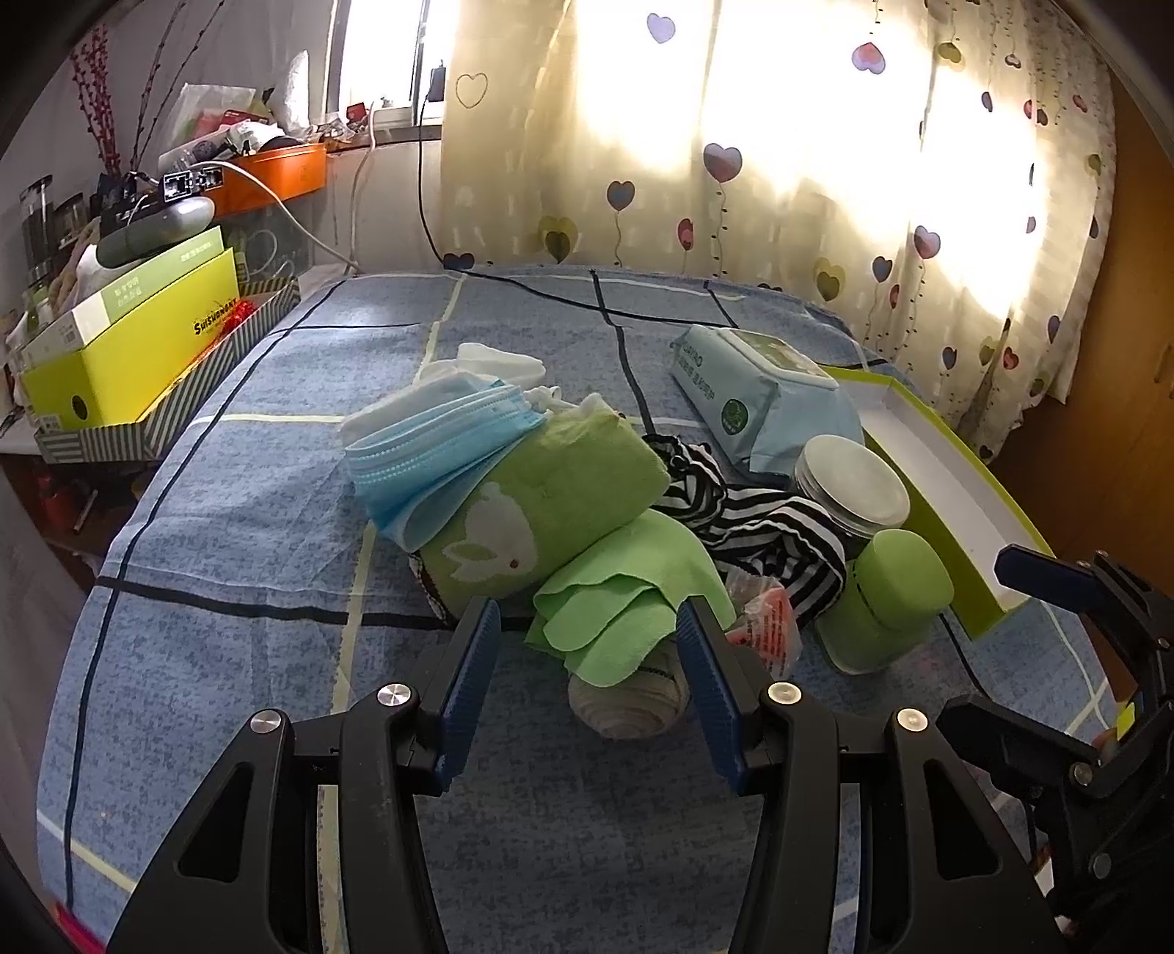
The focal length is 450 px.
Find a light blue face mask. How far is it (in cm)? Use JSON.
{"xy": [413, 472], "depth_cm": 15.7}
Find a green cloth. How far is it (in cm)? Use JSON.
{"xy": [613, 601], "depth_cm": 14.8}
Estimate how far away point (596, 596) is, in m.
0.153
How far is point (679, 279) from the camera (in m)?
0.582
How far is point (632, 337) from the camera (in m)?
0.405
